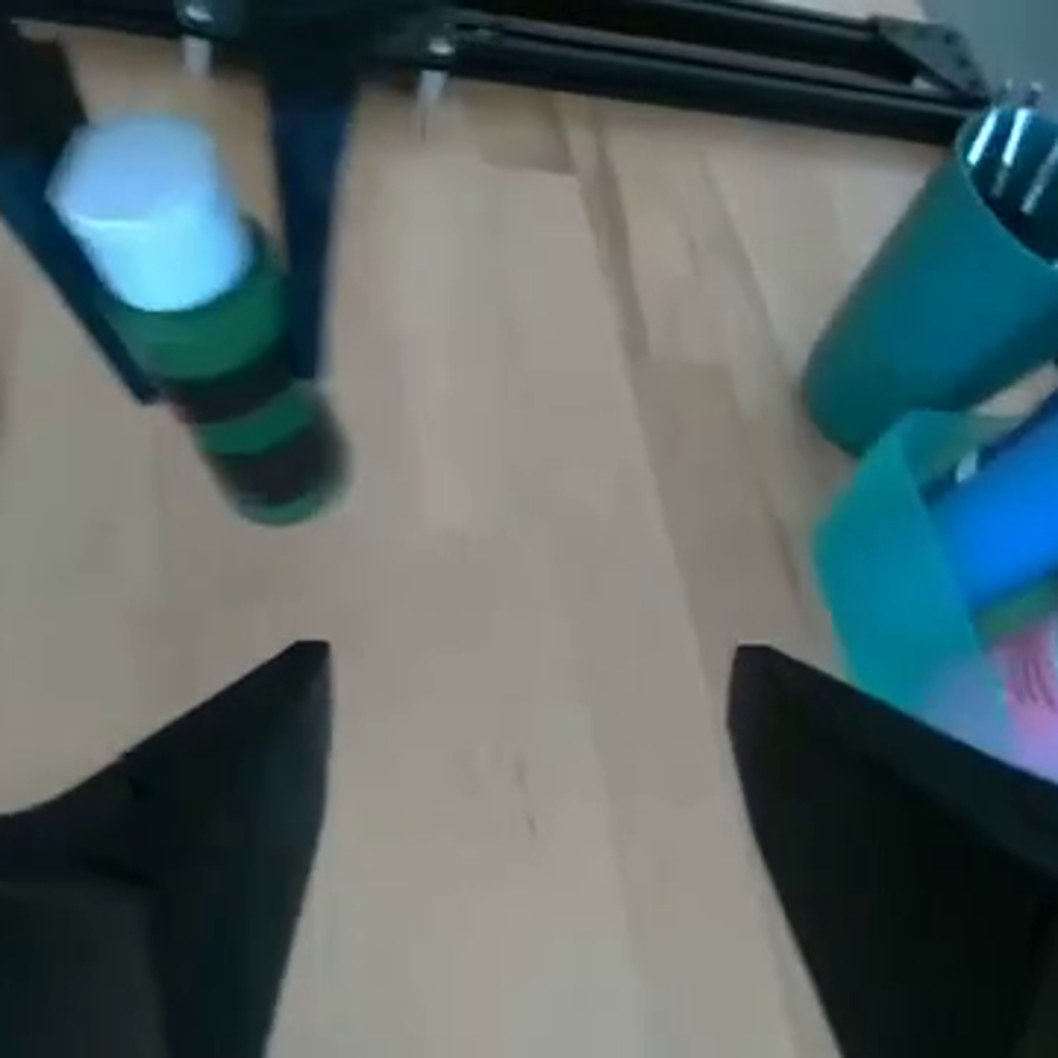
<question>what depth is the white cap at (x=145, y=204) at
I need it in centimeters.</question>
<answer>15.3 cm</answer>
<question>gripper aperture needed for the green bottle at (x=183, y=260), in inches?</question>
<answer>1.2 in</answer>
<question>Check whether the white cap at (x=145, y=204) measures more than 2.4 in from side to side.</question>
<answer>no</answer>
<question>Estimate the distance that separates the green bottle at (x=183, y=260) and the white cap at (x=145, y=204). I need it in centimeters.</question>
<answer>1.1 cm</answer>
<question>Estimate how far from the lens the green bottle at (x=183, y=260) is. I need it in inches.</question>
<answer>6.3 in</answer>
